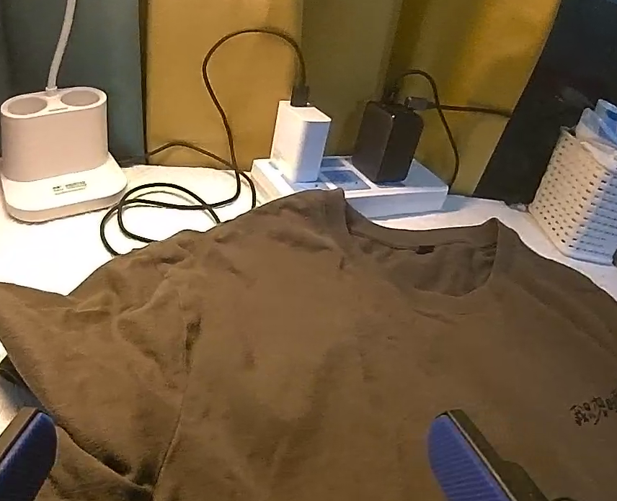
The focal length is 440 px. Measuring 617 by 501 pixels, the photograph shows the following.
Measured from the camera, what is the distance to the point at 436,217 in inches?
16.59

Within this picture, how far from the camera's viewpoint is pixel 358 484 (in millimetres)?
184

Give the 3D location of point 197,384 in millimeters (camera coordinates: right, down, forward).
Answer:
(-52, 64, 198)

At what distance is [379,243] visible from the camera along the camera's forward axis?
13.61 inches

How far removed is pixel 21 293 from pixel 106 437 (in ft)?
0.32

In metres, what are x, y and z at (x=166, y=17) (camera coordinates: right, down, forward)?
(-0.104, -0.185, 0.298)

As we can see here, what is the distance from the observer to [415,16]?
358 mm

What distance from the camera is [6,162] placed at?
0.29 m

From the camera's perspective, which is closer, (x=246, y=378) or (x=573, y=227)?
(x=246, y=378)

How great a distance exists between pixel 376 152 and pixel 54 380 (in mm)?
310

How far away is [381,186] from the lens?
15.26 inches

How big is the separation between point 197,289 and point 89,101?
0.658 feet

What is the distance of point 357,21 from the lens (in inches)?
13.42

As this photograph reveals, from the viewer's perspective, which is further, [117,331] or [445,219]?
[445,219]

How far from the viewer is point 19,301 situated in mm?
175

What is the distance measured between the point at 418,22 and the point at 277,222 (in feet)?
0.76

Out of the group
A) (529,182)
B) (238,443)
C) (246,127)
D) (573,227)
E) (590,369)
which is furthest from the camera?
(529,182)

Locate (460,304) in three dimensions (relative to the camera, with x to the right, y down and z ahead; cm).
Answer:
(11.2, 3.7, 30.8)

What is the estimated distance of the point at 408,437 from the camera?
0.688 ft

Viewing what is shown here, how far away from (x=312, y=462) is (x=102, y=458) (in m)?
0.10

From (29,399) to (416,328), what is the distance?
23.0cm

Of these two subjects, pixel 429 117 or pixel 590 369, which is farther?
pixel 429 117

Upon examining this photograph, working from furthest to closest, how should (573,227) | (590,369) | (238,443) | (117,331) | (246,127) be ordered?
(573,227), (246,127), (590,369), (117,331), (238,443)
